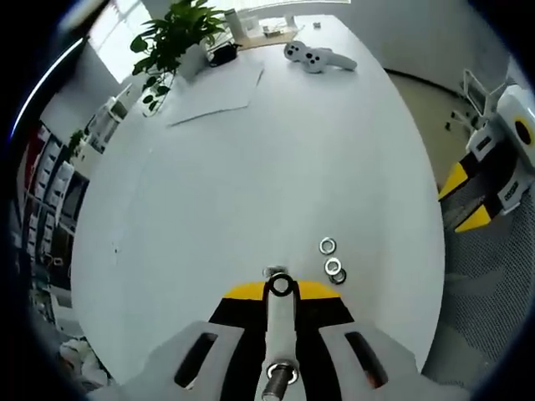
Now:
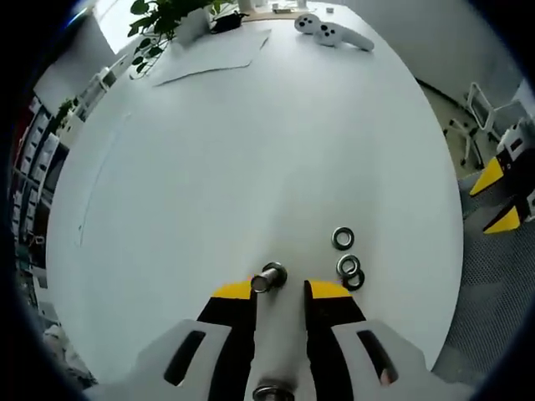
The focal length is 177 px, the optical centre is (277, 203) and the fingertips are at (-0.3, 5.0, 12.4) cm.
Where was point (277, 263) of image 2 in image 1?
[280, 268]
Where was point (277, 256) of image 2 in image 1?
[280, 262]
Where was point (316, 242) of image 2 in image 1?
[308, 250]
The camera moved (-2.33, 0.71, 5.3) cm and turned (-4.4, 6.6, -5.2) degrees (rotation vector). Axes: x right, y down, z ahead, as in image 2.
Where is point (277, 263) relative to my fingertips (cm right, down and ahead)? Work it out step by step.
Same point in image 1: (280, 268)
Lens distortion: small
Without the rotation = (280, 268) rotated by (4.4, -6.6, 5.2) degrees = (255, 252)
Shift in x = 255 - 277 = -22 px
Pixels from centre = 255 - 277 = -22 px
Depth = (focal length * move right - pixels from centre * move ahead) / shift = (177 * (-2.33) - (-22) * 5.3) / (-22) = (-412.41 - (-116.6)) / (-22) = -295.81 / (-22) = 13.4 cm
Right of the camera ~ 0.0 cm
Down from the camera ~ 4.7 cm
Offset = (right, down, depth) - fingertips = (0.0, 4.7, 13.4) - (-0.3, 5.0, 12.4) = (0.3, -0.3, 1.0) cm
Would closing now pinch that exact spot? maybe
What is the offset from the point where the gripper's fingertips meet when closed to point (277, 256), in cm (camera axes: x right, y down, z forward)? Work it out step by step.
Same point in image 1: (280, 262)
Lens distortion: small
Without the rotation = (280, 262) rotated by (4.4, -6.6, 5.2) degrees = (255, 247)
Shift in x = 255 - 277 = -22 px
Pixels from centre = 255 - 277 = -22 px
Depth = (focal length * move right - pixels from centre * move ahead) / shift = (177 * (-2.33) - (-22) * 5.3) / (-22) = (-412.41 - (-116.6)) / (-22) = -295.81 / (-22) = 13.4 cm
Right of the camera = (x - centre x) * depth / focal length = (277 - 277) * 13.4 / 177 = 0.0 cm
Down from the camera = (y - centre y) * depth / focal length = (256 - 203) * 13.4 / 177 = 4.0 cm
Offset = (right, down, depth) - fingertips = (0.0, 4.0, 13.4) - (-0.3, 5.0, 12.4) = (0.3, -1.0, 1.0) cm
Would closing now pinch that exact spot? maybe
